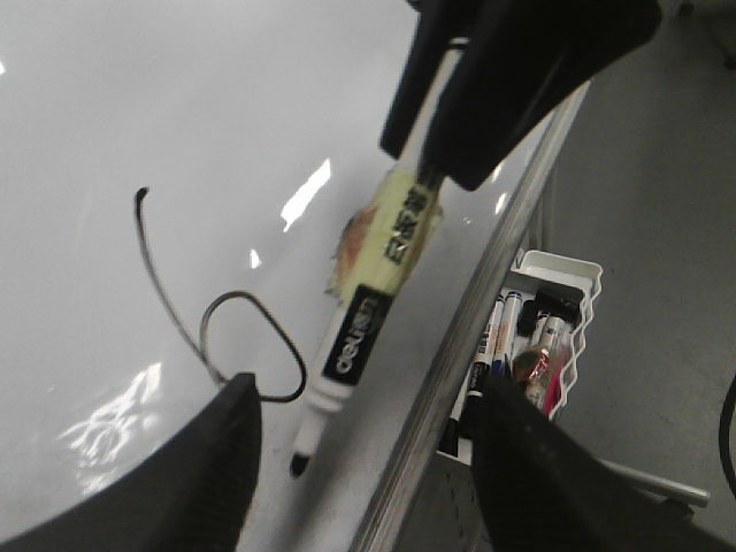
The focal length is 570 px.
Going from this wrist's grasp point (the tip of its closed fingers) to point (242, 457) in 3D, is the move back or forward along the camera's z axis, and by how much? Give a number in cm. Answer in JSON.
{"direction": "back", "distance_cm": 2.0}

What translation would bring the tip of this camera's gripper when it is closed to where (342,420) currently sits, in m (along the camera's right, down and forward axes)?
(-0.012, 0.043, 0.143)

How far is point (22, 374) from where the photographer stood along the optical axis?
0.194 m

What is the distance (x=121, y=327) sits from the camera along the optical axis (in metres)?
0.217

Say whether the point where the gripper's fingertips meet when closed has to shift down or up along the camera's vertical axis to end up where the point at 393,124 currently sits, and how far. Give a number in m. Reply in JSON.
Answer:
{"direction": "up", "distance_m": 0.075}

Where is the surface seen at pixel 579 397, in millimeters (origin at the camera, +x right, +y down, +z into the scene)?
(443, 305, 1204)

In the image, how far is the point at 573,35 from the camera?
148 millimetres

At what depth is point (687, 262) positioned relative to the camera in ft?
4.562

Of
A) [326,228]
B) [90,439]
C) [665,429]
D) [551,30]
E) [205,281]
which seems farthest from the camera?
[665,429]

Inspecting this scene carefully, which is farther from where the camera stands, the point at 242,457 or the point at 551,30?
the point at 551,30

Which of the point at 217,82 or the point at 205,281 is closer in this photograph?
the point at 205,281

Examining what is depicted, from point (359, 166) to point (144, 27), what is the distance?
4.93 inches

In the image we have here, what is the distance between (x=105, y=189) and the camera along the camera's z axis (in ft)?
0.758

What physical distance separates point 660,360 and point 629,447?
0.229 metres

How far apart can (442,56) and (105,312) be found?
15.2cm

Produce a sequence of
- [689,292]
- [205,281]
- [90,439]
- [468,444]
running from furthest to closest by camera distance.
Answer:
1. [689,292]
2. [468,444]
3. [205,281]
4. [90,439]

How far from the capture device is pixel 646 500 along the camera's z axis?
7.3cm

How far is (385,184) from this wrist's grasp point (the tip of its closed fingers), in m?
0.077

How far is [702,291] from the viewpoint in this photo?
1.346 metres

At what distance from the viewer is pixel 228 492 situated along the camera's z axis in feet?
0.291

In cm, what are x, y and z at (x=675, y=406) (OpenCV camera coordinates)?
(63.7, 31.9, 118.9)

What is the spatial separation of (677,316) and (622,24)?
1.338m

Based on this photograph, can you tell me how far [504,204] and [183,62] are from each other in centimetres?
21.9

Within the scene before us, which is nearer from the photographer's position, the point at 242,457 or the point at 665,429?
the point at 242,457

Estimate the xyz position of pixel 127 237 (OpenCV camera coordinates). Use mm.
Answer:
(-97, -6, 230)

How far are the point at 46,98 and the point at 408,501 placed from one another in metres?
0.228

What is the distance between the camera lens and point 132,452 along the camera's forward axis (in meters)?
0.204
